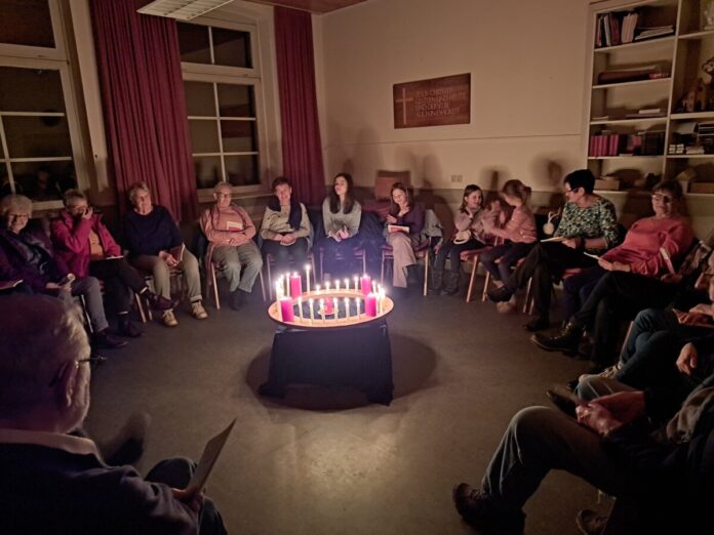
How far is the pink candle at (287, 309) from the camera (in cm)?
300.5
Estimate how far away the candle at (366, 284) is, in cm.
351.3
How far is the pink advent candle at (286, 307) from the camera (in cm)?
300.5
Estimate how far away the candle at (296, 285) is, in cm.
348.0
